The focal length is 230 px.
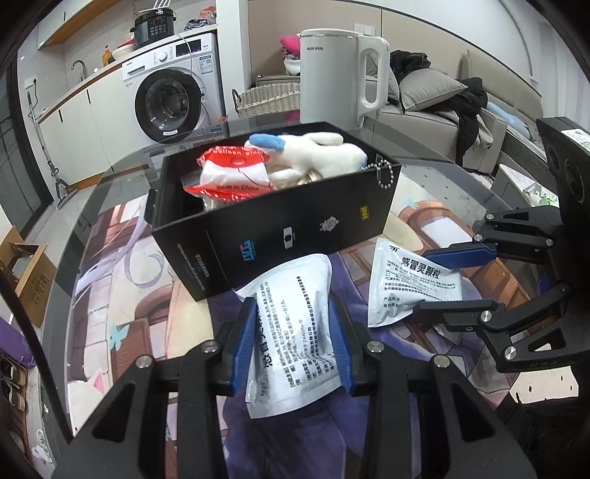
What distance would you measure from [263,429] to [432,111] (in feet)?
5.350

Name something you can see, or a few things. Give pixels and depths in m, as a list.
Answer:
- sachet [295, 324]: 0.110 m
- box [295, 228]: 0.152 m

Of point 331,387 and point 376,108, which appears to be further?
point 376,108

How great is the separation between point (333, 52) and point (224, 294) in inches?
17.32

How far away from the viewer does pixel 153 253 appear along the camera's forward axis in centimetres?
19.5

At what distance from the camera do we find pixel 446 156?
3.825 ft

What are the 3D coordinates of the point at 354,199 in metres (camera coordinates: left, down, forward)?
(-0.044, -0.033, 0.155)

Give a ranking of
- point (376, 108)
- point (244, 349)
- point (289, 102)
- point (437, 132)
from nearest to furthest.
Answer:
point (244, 349) < point (376, 108) < point (289, 102) < point (437, 132)

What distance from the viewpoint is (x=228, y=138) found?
0.199 meters

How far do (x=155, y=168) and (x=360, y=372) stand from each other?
1.454 feet

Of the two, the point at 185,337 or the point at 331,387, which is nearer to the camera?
the point at 331,387

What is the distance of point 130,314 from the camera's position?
14.8 centimetres

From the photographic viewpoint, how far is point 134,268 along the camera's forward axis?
18.2 centimetres

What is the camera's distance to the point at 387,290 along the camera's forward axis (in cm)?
13.4

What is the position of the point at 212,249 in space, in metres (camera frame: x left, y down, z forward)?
(0.050, 0.003, 0.133)

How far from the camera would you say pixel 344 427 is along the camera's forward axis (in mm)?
97

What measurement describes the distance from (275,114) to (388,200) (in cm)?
48.9

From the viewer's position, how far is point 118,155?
1.235m
